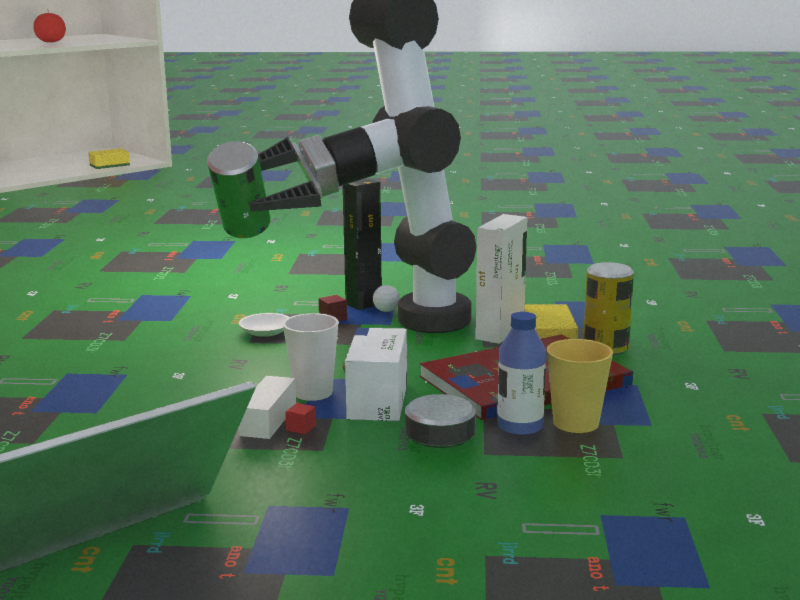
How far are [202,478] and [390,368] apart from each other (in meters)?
0.297

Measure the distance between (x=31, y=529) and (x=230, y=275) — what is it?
96.5cm

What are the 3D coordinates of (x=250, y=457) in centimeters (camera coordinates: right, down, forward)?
(-17.3, 18.2, 123.8)

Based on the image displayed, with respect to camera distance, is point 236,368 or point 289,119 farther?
point 289,119

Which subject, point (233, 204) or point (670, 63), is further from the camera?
point (670, 63)

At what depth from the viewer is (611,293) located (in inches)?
59.01

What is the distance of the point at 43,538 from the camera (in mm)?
1013

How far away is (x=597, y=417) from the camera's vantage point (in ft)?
4.249

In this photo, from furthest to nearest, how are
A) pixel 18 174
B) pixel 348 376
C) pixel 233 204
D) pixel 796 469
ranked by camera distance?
pixel 18 174 > pixel 233 204 > pixel 348 376 > pixel 796 469

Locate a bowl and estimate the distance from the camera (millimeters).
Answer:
[263, 324], 1655 millimeters

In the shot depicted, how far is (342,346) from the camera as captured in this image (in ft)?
5.168

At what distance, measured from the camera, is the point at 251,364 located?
59.47 inches

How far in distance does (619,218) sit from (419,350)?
0.887m

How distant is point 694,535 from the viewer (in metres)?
1.068

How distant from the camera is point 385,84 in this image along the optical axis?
147.0 cm

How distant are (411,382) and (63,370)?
488 millimetres

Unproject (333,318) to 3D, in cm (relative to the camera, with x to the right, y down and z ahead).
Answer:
(-8.7, 2.4, 139.8)

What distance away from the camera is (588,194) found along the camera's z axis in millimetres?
2505

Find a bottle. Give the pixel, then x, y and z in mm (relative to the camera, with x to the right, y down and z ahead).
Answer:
(521, 377), at (144, 92, 1267)
